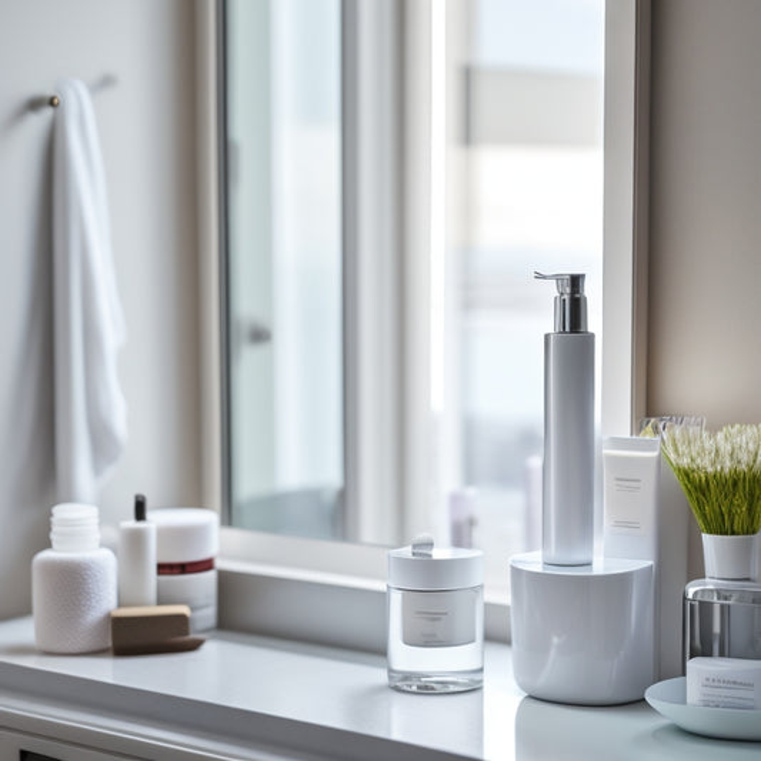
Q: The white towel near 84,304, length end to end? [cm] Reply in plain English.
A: The maximum extent of the white towel near 84,304 is roughly 35.1 cm.
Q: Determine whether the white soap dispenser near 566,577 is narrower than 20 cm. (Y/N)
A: Y
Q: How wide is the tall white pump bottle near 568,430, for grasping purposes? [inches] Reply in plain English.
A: To fit around the tall white pump bottle near 568,430, the fingers should spread 1.3 in.
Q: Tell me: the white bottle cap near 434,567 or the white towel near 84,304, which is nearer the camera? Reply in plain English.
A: Between the white bottle cap near 434,567 and the white towel near 84,304, the one that comes first in depth is the white bottle cap.
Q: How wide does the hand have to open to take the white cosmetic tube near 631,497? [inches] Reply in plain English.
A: The true width of the white cosmetic tube near 631,497 is 1.5 in.
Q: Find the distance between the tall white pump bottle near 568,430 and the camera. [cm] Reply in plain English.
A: The tall white pump bottle near 568,430 has a depth from the camera of 124.8 cm.
